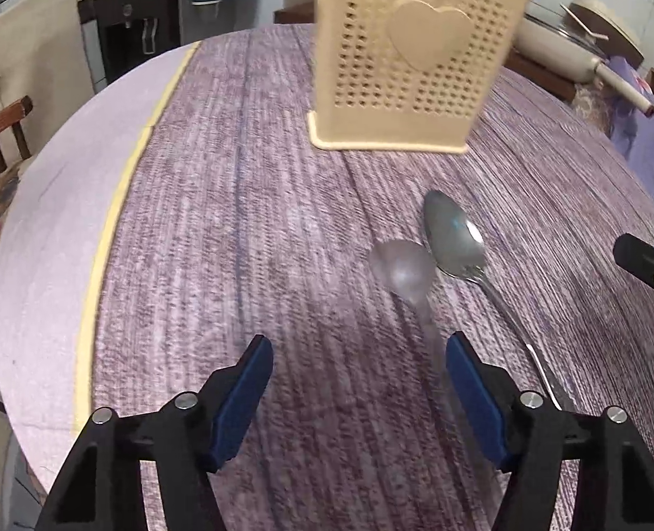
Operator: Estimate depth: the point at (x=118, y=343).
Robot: The depth is 13.0 centimeters.
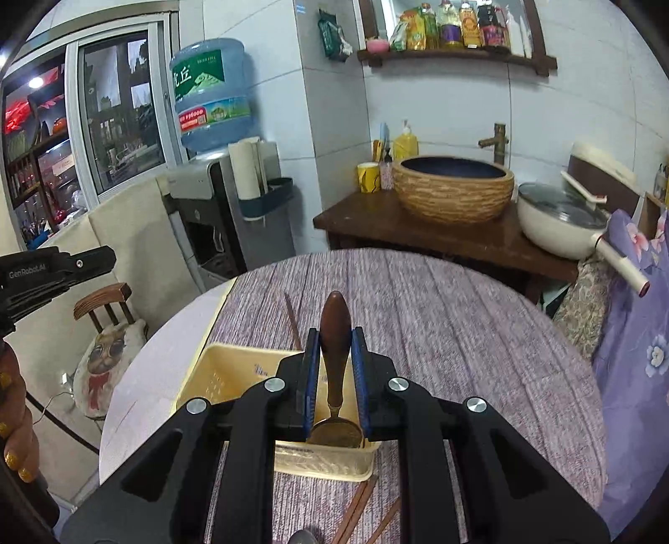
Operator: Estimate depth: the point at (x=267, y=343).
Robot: The depth is 38.4 centimeters.
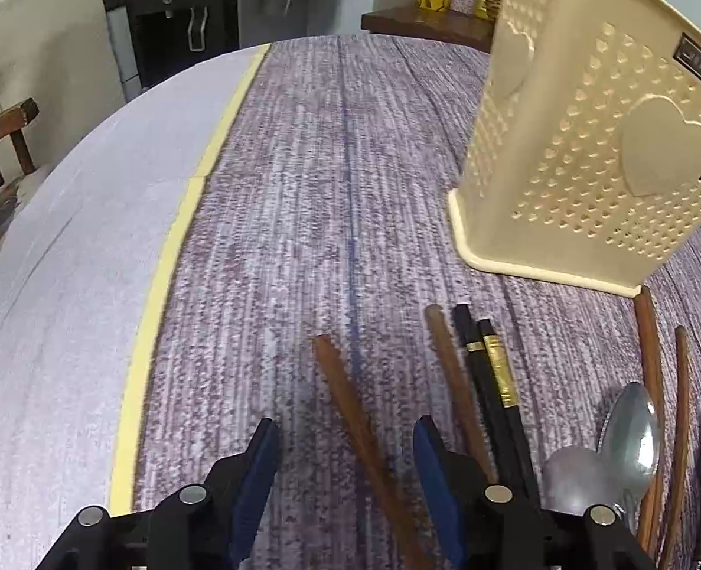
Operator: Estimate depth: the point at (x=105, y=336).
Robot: The depth is 13.7 centimeters.
